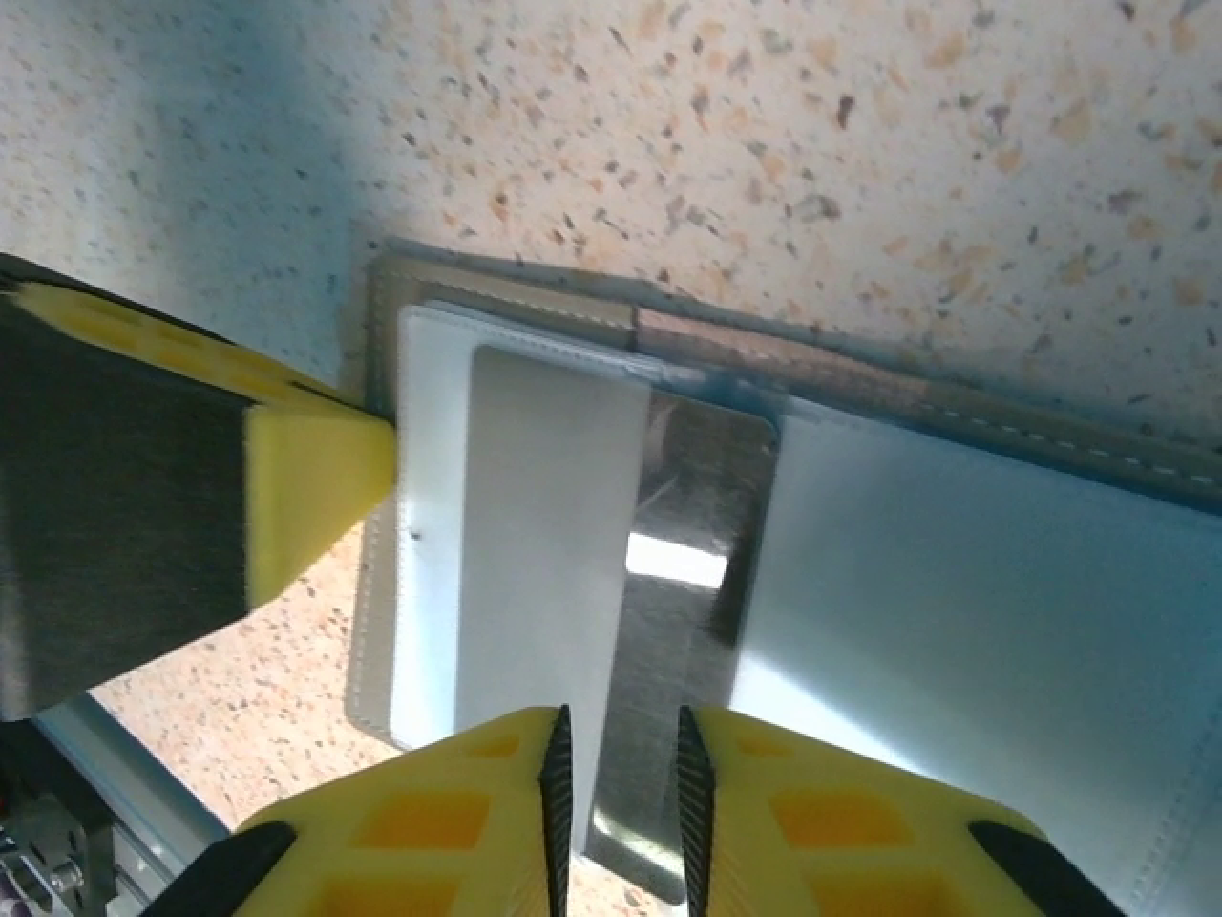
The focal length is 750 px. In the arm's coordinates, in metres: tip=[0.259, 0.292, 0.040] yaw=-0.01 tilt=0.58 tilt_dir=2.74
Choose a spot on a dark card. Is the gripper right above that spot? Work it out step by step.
Dark card: pixel (688, 575)
Going straight down, the gripper lands at: (728, 638)
Offset right in the image: about -0.008 m
Offset up in the image: about 0.010 m
Image right, in the arm's axes = (cos(yaw), sin(yaw)) = (cos(-0.01), sin(-0.01)) = (1.000, -0.010)
Image up, in the arm's axes = (-sin(yaw), cos(yaw)) = (0.010, 1.000)
Move = offset right * image right + offset up * image up = -0.008 * (1.000, -0.010) + 0.010 * (0.010, 1.000) = (-0.008, 0.010) m
Target = tip + move = (0.259, 0.292) + (-0.008, 0.010) = (0.251, 0.302) m
Length of the move = sqrt((-0.008)^2 + 0.010^2) = 0.013 m
Lined up (within 0.02 m)? 0.013 < 0.02, so yes
